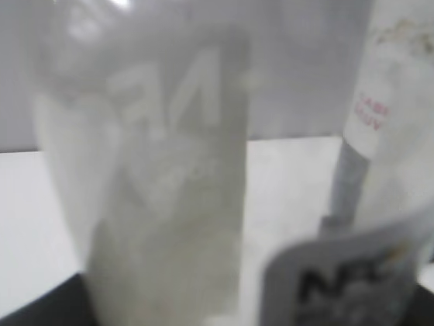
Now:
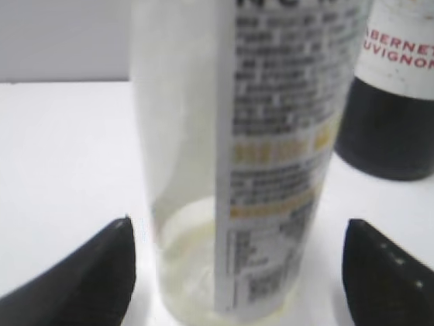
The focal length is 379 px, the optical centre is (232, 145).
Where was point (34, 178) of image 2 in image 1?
[11, 271]
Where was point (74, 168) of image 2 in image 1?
[56, 257]
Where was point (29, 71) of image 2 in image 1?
[13, 137]
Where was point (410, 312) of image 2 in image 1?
on the gripper
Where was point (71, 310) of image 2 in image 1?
on the gripper
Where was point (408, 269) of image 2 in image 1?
on the gripper
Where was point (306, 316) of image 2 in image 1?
out of view
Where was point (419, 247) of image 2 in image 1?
out of view
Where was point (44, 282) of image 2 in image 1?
on the gripper
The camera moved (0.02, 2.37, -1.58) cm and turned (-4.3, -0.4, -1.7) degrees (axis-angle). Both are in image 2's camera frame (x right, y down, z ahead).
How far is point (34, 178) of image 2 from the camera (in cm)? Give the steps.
Same point in image 1: (11, 271)
Lens distortion: small
Without the rotation = (11, 271) rotated by (4.3, 0.4, 1.7) degrees = (16, 233)
Disparity in y = 233 - 178 = 55 px
Pixels from centre = 233 - 145 = 88 px
Depth = (focal length * move down - pixels from centre * move ahead) / disparity = (379 * 2.37 - 88 * (-1.58)) / 55 = (898.23 - (-139.04)) / 55 = 1037.27 / 55 = 18.9 cm
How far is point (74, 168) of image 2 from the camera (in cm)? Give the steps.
Same point in image 1: (56, 257)
Lens distortion: small
Without the rotation = (56, 257) rotated by (4.3, 0.4, 1.7) degrees = (60, 221)
Disparity in y = 221 - 168 = 53 px
Pixels from centre = 221 - 145 = 76 px
Depth = (focal length * move down - pixels from centre * move ahead) / disparity = (379 * 2.37 - 76 * (-1.58)) / 53 = (898.23 - (-120.08)) / 53 = 1018.31 / 53 = 19.2 cm
